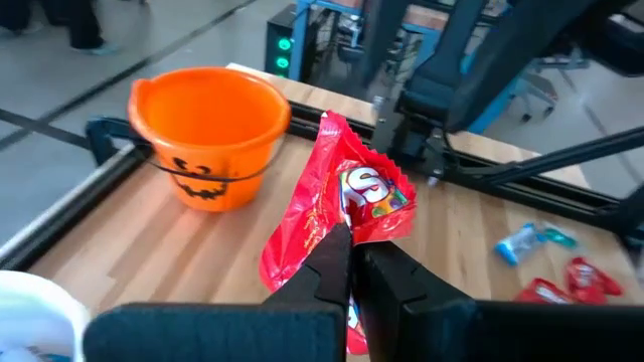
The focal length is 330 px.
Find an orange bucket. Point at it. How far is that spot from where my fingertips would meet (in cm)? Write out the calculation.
Where the fingertips would meet: at (354, 240), depth ≈ 11.0 cm
Orange bucket: at (211, 114), depth ≈ 44.4 cm
Ahead = object depth − fingertip depth = 44.4 − 11.0 = 33.4 cm
Right of the fingertips ≈ -16.3 cm
Down from the fingertips ≈ -11.4 cm
Straight-line distance = √(ahead² + right² + down²) = √(33.4² + (-16.3)² + (-11.4)²) = 38.9 cm
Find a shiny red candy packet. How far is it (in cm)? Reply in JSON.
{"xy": [354, 190], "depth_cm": 10.7}
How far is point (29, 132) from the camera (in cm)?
167.5
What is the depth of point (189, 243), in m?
0.384
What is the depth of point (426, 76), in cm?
44.9
